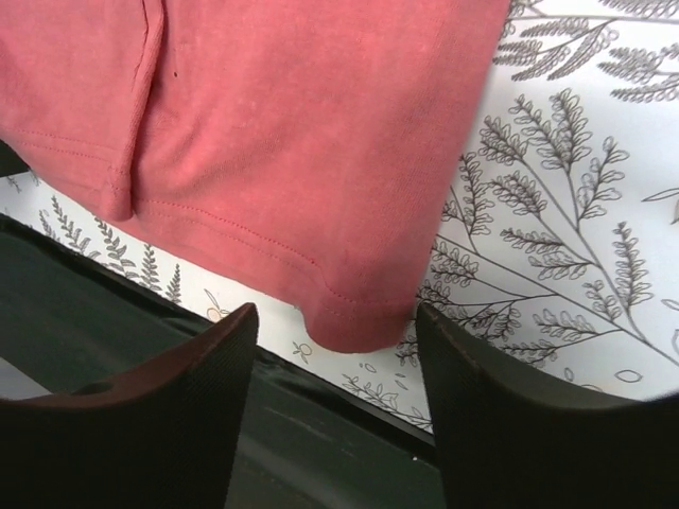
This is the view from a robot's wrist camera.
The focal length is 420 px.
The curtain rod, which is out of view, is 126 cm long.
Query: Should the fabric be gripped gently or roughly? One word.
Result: Gently
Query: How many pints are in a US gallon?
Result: Eight pints
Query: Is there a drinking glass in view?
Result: No, there is no drinking glass in view.
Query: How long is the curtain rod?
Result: The curtain rod is 126 cm long.
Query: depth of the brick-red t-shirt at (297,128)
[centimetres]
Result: 14.9 centimeters
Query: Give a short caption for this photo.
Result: Gripper reaching for reddish fabric
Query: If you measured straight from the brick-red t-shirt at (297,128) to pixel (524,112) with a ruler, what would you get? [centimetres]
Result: 7.5 centimeters
